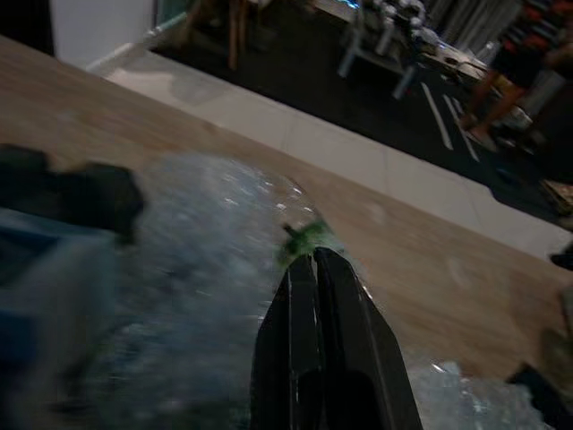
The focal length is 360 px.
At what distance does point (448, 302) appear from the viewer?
293 mm

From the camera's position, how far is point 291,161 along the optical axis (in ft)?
1.254

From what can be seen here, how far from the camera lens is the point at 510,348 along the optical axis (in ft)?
0.922

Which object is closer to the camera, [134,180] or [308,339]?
[308,339]

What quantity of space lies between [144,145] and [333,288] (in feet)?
0.974

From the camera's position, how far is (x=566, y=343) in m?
0.307

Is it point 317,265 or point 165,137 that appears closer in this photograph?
point 317,265

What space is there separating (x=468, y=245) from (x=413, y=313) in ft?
0.427

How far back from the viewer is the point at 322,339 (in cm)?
7.4

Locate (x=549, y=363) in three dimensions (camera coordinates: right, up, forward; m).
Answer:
(0.207, -0.122, 0.283)

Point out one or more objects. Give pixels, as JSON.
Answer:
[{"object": "clear plastic bag", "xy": [206, 261]}]

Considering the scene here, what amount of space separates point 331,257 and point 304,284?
14 mm

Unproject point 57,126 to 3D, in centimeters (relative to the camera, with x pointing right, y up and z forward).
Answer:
(-19.7, 7.0, 31.1)

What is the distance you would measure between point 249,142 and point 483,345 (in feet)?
0.924

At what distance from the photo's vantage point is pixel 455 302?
29.6cm

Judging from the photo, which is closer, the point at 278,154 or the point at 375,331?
the point at 375,331

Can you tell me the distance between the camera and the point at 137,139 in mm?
335

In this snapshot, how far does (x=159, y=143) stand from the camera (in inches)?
13.47
